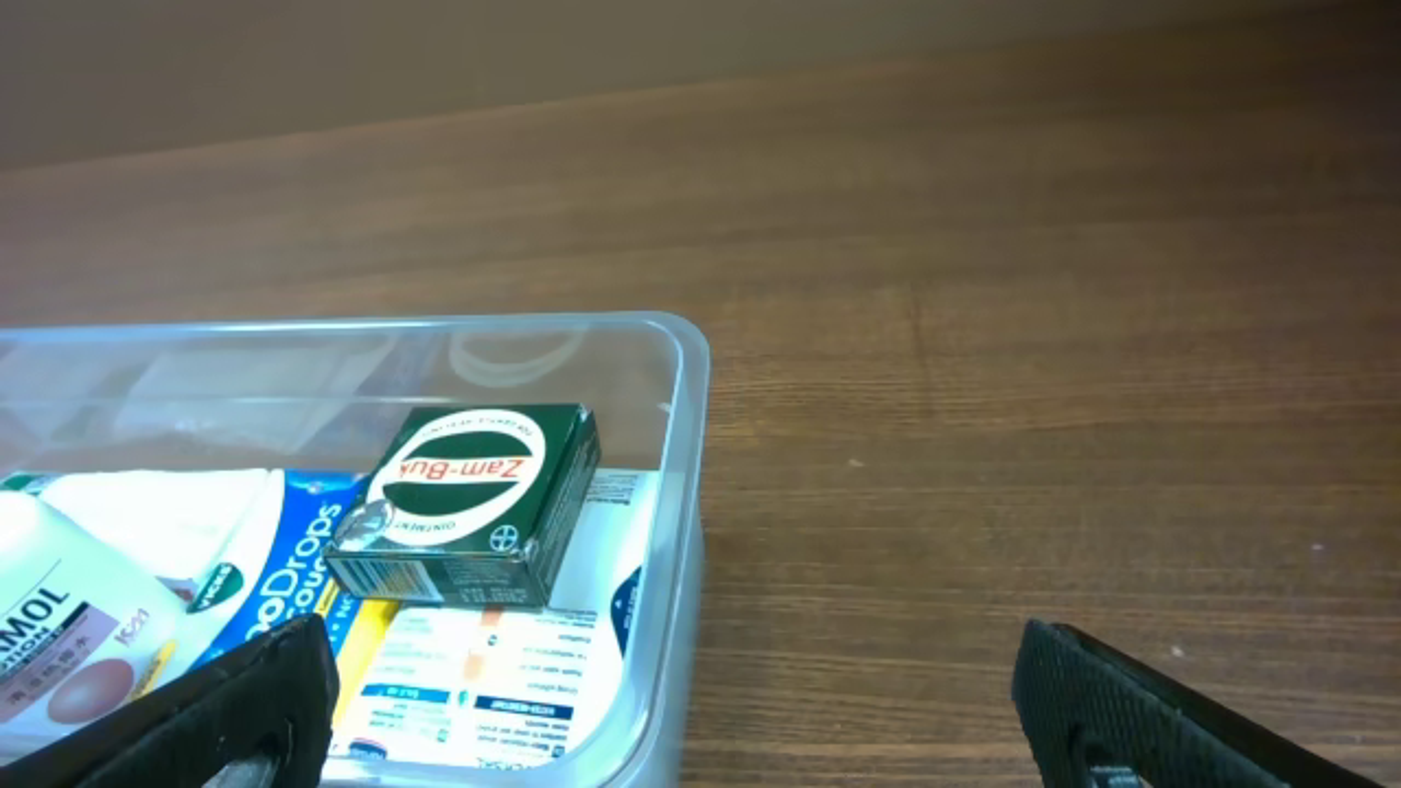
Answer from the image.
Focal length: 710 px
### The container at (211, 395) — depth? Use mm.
255 mm

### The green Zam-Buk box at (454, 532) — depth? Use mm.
197 mm

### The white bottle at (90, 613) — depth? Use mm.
207 mm

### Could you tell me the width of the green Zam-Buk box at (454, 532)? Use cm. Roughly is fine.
6 cm

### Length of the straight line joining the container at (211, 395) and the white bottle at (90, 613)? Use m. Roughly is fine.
0.08 m

